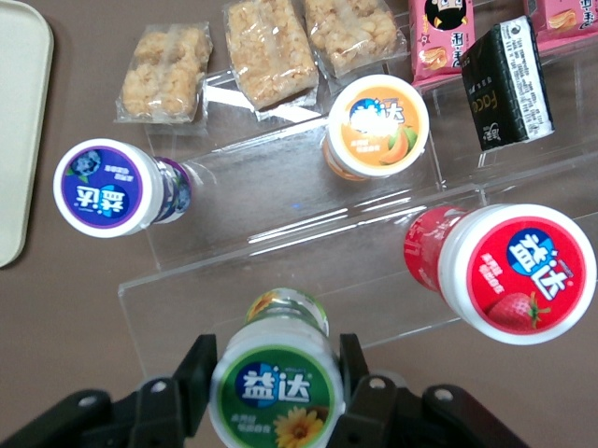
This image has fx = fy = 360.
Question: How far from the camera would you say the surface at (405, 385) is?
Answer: 14.8 in or so.

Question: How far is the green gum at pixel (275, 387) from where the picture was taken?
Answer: Somewhere near 5.2 in.

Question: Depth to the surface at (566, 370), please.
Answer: Roughly 14.8 in from the viewpoint.

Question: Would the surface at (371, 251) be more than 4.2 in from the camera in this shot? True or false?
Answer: True.

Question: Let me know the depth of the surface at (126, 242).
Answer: About 14.6 in from the camera.

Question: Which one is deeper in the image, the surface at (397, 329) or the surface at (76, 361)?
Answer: The surface at (76, 361) is further away.

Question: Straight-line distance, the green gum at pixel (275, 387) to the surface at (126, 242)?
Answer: They're about 11.7 in apart.

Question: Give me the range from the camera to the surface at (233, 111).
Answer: About 14.2 in.

